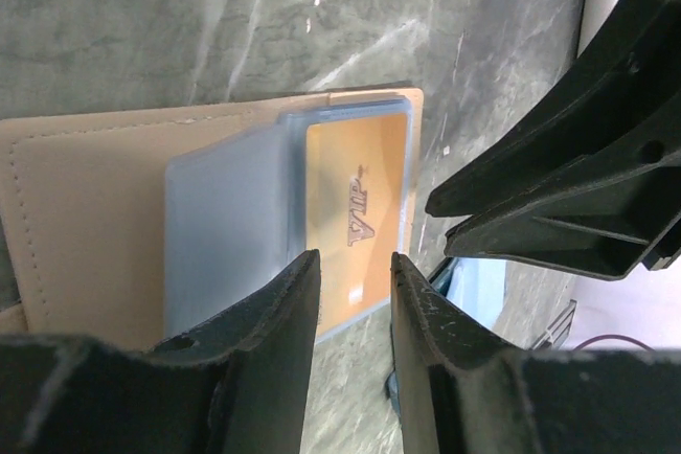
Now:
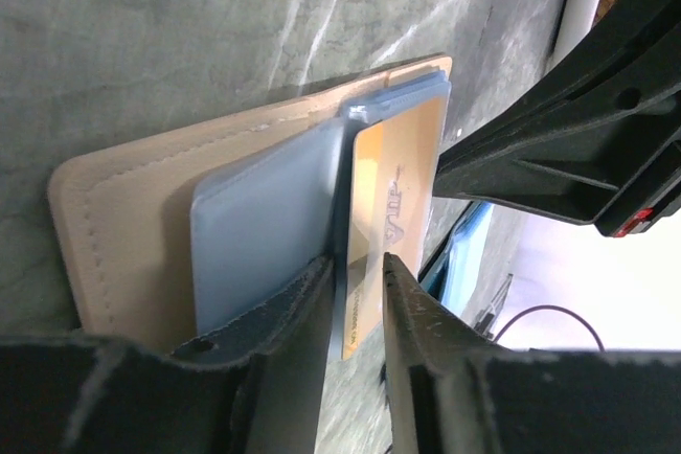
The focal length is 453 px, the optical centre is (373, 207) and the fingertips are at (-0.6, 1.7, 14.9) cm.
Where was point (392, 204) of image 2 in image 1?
[356, 200]
